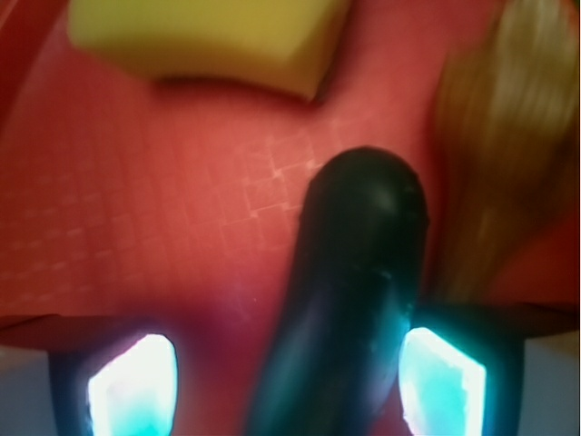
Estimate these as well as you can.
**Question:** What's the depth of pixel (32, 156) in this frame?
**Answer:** 10.2cm

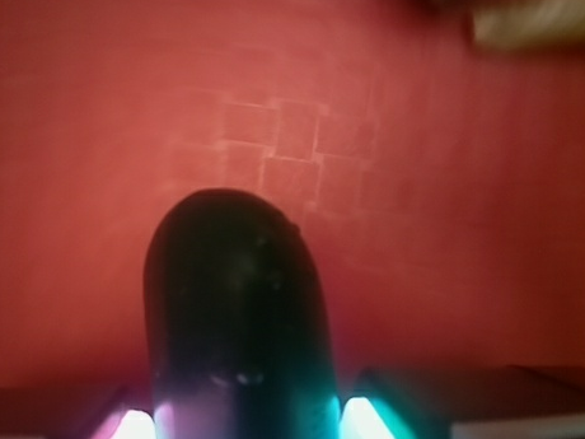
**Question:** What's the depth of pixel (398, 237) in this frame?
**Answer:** 8.9cm

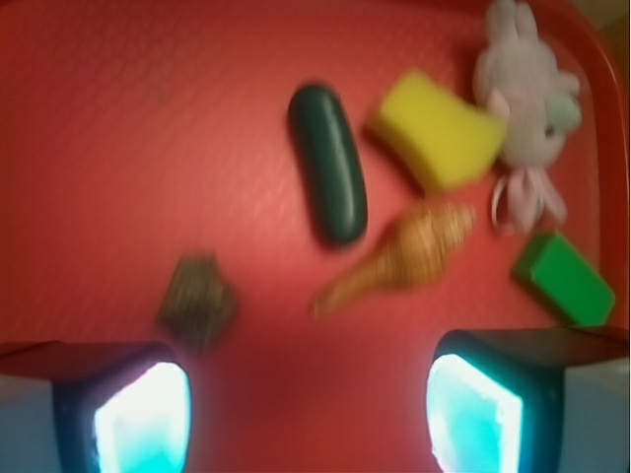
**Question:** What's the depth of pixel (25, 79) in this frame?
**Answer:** 13.8cm

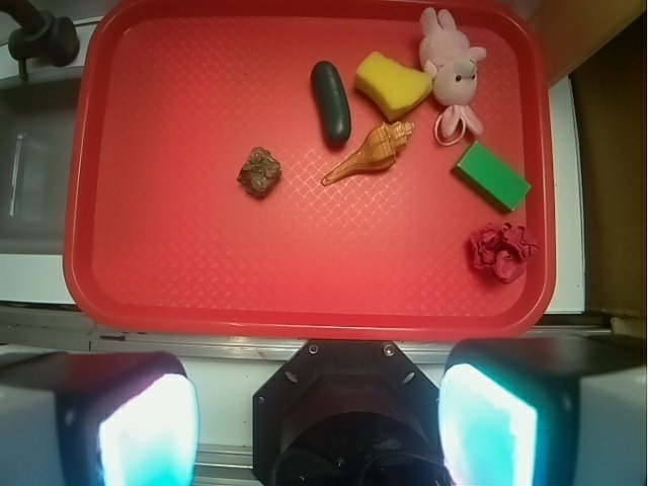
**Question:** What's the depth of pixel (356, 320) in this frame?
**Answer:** 26.9cm

